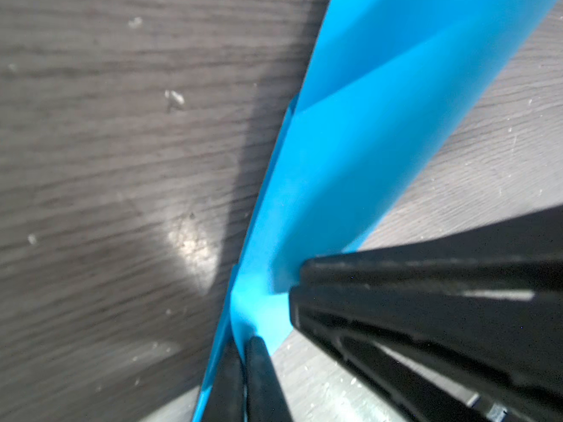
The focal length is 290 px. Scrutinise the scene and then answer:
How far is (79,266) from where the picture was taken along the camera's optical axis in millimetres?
59

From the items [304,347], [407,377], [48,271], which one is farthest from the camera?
[304,347]

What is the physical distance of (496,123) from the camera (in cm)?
16.2

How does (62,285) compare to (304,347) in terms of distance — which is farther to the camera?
(304,347)

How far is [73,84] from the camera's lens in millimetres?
47

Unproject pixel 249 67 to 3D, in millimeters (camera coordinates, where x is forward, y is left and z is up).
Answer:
(68, 8, 33)

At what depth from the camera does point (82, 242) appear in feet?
0.189

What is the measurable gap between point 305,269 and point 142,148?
0.055 meters

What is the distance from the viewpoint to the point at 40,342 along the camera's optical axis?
0.194 feet

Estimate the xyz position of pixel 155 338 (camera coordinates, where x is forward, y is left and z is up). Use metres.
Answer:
(0.078, 0.035, -0.033)

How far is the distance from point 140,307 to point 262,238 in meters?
0.038

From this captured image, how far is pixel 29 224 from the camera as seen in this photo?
0.050 meters

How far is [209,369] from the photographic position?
0.092 m

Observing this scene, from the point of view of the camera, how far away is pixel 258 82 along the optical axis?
70mm

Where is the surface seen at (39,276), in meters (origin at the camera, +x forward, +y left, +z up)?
(0.055, 0.051, -0.013)

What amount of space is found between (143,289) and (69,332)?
0.018 m

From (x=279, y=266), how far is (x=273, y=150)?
3.5cm

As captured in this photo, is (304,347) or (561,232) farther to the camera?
(304,347)

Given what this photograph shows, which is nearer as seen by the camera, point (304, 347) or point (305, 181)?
point (305, 181)

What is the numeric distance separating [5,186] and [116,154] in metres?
0.020

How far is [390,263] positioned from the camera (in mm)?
76

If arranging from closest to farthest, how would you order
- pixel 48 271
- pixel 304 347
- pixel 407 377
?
pixel 48 271 → pixel 407 377 → pixel 304 347

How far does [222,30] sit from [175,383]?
0.094 metres
